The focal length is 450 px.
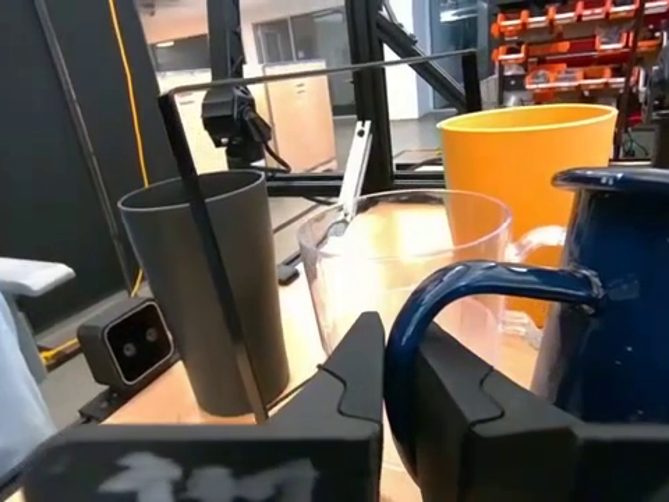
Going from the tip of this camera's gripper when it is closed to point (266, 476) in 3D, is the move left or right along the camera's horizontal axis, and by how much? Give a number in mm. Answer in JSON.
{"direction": "left", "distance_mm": 19}

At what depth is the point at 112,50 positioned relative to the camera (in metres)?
2.225

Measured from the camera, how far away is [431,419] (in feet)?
0.242

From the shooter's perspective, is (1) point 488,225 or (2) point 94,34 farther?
(2) point 94,34

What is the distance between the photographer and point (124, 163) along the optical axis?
235.3 cm

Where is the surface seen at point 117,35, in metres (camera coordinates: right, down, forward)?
(-1.060, -1.055, 2.230)

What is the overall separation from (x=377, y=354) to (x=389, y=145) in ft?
1.904

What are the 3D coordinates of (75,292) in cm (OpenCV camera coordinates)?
(-128.0, 20.4, 225.6)

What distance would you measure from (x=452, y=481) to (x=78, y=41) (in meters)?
2.559

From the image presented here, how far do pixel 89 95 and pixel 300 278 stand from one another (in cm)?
220.8

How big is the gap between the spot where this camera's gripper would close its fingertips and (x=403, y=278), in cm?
2.6

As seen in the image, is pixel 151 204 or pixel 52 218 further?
pixel 52 218

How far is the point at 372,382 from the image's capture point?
0.069 metres

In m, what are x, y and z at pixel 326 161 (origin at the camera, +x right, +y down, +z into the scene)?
(-0.073, -0.906, 4.577)

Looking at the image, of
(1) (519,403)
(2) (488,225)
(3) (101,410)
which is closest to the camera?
(1) (519,403)

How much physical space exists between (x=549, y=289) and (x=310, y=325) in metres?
0.274

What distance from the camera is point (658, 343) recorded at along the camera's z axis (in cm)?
8.3

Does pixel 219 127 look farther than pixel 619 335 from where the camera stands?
Yes

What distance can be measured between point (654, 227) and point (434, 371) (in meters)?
0.051

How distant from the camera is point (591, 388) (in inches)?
3.63

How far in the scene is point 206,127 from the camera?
0.720m

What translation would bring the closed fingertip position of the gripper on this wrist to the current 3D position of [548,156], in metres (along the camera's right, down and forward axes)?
(0.075, -0.058, 0.075)

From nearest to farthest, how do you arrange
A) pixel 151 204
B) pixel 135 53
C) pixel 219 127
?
1. pixel 151 204
2. pixel 219 127
3. pixel 135 53

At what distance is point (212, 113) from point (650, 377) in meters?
0.707

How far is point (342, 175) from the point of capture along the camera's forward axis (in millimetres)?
717

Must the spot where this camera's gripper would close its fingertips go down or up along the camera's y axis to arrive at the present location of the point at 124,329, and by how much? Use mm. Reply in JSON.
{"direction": "down", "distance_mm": 31}

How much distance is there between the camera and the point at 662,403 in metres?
0.084
